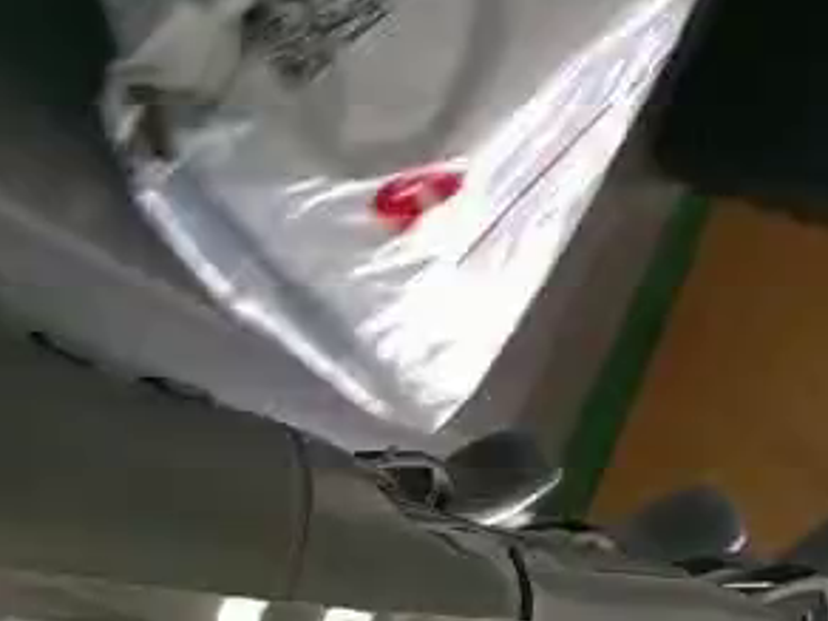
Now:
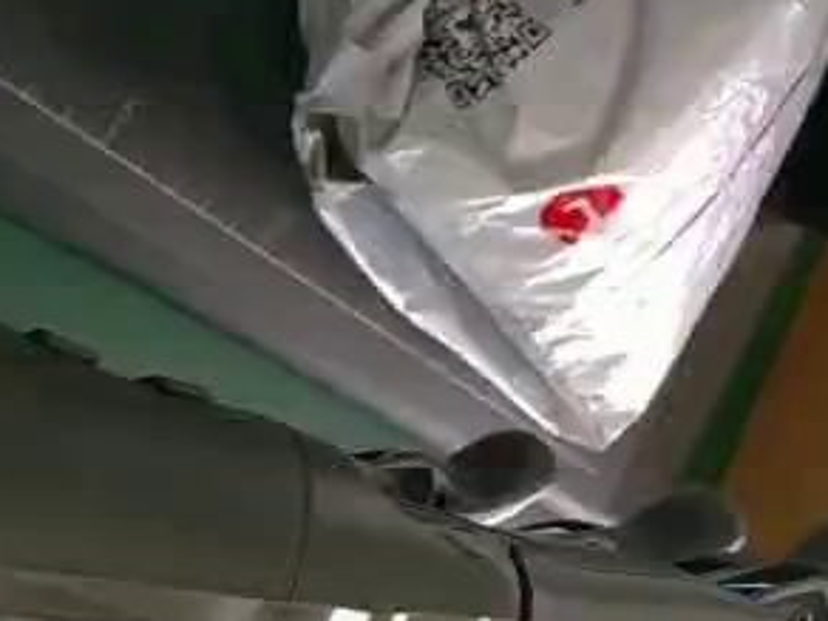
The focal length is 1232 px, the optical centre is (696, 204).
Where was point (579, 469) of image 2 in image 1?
hidden
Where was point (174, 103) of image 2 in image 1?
out of view
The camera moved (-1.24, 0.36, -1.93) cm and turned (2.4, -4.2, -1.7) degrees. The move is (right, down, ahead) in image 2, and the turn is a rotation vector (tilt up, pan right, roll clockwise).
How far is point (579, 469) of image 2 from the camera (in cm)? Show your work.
In image 1: hidden, so can't triangulate
Estimated depth ≈ 41.7 cm
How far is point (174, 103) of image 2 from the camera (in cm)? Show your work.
In image 1: out of view, so can't triangulate
Estimated depth ≈ 25.5 cm
